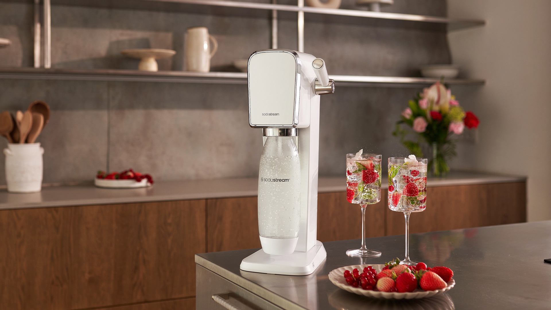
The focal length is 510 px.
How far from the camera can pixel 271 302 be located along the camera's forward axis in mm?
912

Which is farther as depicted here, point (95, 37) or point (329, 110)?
point (329, 110)

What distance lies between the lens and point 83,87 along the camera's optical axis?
8.87ft

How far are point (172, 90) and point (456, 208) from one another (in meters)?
1.73

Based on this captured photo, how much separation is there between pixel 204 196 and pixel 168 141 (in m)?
0.68

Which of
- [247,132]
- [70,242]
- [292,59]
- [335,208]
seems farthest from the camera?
[247,132]

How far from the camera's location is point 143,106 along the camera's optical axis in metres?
2.83

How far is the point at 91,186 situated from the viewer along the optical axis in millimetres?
2604

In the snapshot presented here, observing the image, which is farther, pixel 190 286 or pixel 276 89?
pixel 190 286

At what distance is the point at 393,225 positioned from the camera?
2.72 m

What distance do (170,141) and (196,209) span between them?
711mm

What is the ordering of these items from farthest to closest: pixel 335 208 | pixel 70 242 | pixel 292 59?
1. pixel 335 208
2. pixel 70 242
3. pixel 292 59

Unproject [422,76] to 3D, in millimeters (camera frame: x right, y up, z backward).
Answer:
(991, 530, -3426)

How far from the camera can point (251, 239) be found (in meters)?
2.42

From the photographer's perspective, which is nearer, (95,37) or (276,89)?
(276,89)

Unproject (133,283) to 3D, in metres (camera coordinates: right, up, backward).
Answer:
(-0.62, -0.56, -2.23)

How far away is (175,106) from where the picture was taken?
289cm

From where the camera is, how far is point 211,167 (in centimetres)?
300

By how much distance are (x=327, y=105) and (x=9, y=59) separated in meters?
1.82

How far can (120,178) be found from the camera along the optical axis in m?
2.55

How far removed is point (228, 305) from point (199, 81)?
203cm

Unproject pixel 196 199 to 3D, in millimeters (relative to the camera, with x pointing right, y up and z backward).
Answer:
(-361, -202, -2318)

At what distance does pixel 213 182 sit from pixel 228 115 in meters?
0.45
